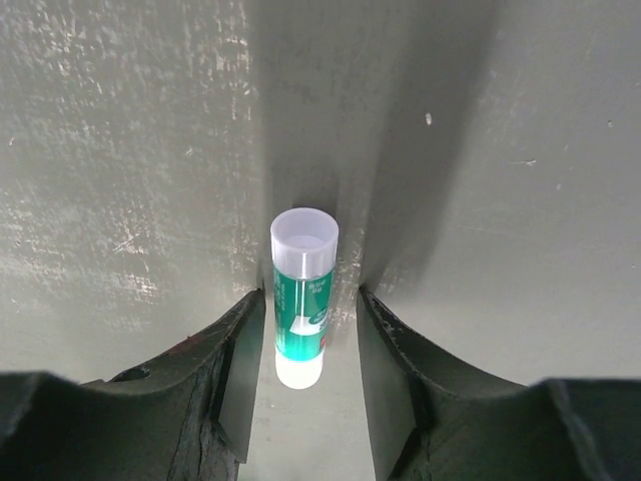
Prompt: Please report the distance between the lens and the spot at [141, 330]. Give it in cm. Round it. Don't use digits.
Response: eighteen centimetres

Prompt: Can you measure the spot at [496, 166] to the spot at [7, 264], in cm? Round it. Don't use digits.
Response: eighteen centimetres

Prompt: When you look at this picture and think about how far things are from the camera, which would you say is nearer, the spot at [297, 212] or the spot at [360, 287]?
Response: the spot at [297, 212]

